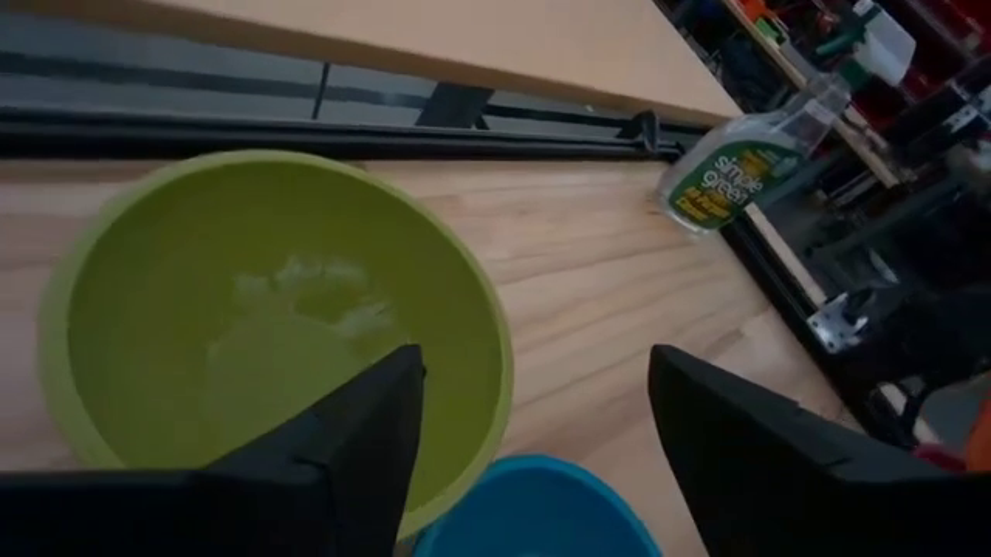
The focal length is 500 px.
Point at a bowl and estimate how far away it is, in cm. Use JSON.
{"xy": [253, 276], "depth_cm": 28.1}
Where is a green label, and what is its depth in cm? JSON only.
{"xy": [748, 164], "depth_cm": 58.0}
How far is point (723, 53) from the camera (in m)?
3.14
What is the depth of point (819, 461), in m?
0.06
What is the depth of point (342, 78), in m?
0.45
